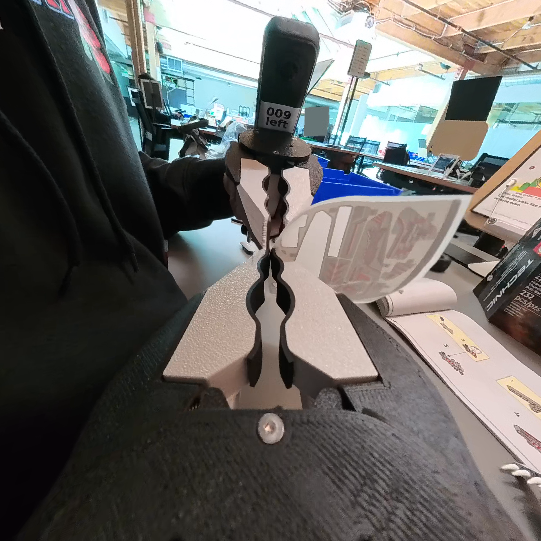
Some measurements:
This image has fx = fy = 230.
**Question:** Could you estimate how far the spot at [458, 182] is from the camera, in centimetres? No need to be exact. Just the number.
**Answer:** 166

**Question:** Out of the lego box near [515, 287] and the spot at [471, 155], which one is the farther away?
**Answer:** spot at [471, 155]

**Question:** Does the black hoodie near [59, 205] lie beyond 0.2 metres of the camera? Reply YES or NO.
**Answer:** NO

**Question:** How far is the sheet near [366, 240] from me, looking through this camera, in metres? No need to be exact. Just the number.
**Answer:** 0.12

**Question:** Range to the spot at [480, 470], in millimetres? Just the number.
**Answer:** 164

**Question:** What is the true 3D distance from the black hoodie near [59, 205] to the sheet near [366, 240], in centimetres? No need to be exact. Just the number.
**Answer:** 16

